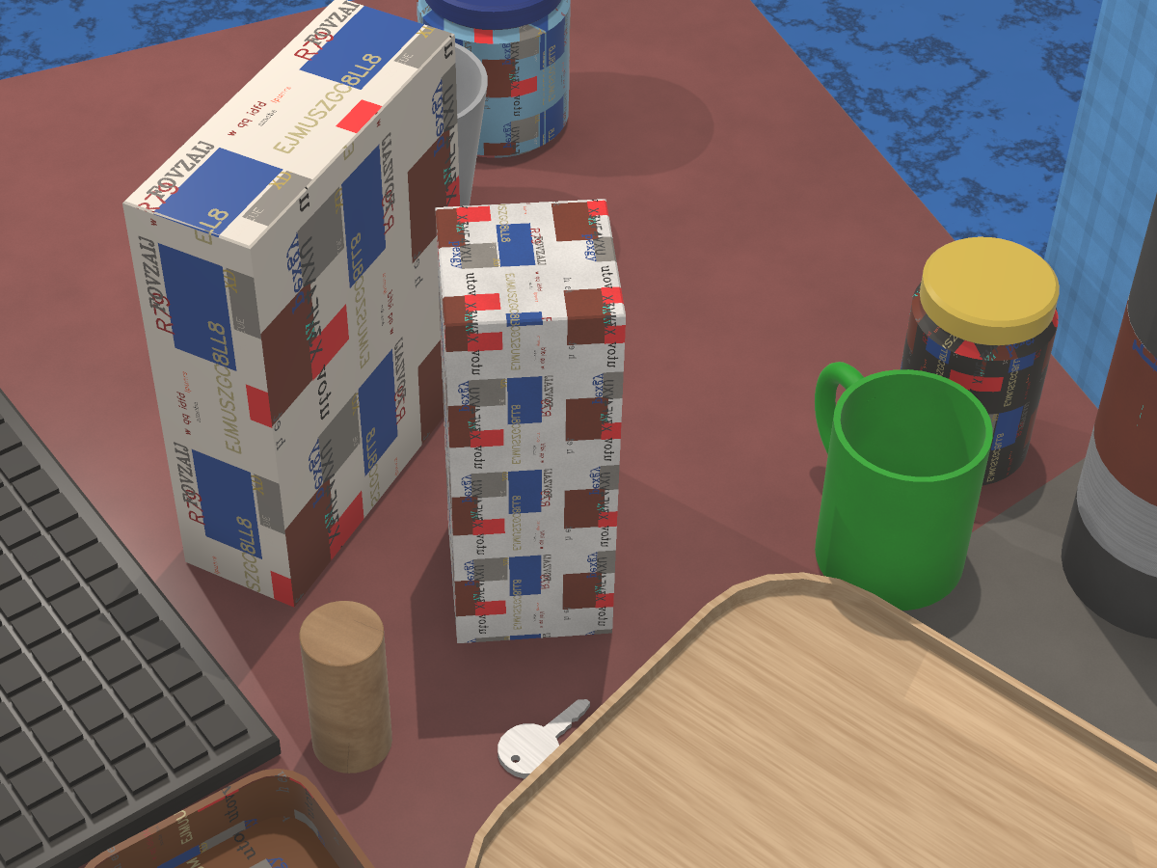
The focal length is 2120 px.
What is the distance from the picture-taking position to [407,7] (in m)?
1.296

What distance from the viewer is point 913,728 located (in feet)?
3.002

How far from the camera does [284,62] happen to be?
893 mm

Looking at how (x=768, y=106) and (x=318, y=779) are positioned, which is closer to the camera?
(x=318, y=779)

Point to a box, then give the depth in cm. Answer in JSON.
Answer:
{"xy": [531, 416], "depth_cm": 85.0}

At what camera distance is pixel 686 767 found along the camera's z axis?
899 mm

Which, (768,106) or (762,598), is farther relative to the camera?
(768,106)

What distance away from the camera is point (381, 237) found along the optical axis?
91.2 cm

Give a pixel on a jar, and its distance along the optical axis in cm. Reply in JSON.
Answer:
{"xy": [987, 335], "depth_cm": 94.7}

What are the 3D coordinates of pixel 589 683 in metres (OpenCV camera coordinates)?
(0.005, 0.110, 0.934)

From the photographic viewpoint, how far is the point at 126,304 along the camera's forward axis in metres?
1.103

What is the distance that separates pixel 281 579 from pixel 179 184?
0.201 meters

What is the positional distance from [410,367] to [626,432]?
4.70 inches

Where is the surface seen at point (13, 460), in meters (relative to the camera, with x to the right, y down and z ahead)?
(-0.266, 0.013, 1.000)

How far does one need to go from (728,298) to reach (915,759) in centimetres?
30.4

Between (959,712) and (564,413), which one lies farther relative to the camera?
(959,712)

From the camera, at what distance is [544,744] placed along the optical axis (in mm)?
906

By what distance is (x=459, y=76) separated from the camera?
1.119 meters

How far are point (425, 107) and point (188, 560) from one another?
239 millimetres
